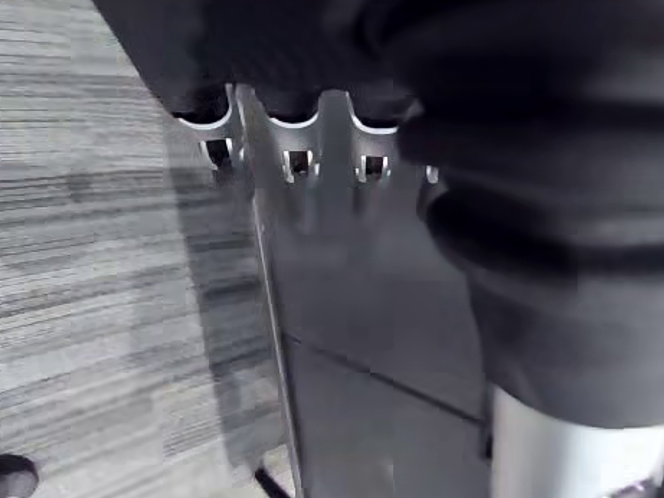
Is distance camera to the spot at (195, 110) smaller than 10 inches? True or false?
True
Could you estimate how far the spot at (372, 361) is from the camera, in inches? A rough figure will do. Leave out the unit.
13
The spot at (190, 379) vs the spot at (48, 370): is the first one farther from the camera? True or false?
True
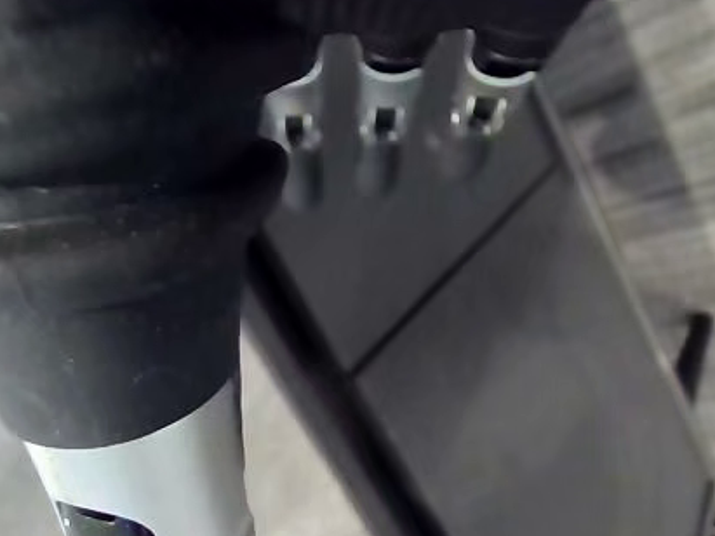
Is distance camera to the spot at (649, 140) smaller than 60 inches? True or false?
True
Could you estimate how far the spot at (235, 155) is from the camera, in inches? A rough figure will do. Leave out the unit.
2
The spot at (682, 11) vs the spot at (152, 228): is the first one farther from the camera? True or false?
True
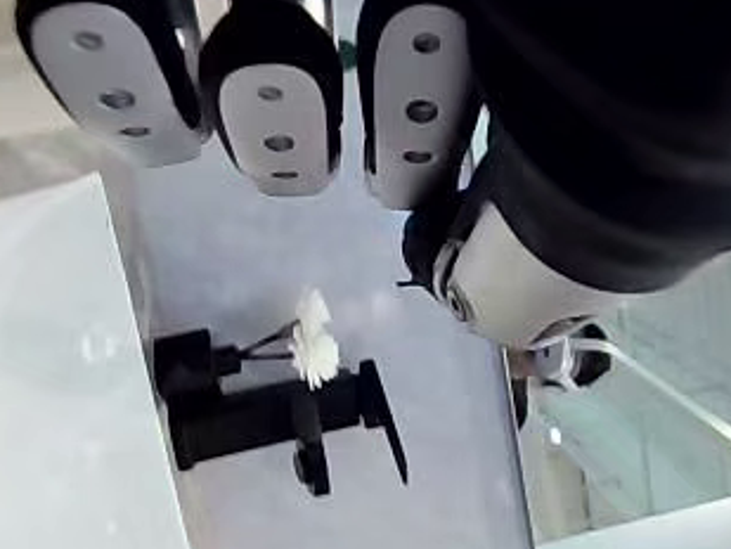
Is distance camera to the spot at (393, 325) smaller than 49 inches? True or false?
True
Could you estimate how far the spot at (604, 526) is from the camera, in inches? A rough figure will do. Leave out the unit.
30
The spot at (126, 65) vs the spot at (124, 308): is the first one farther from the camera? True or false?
False
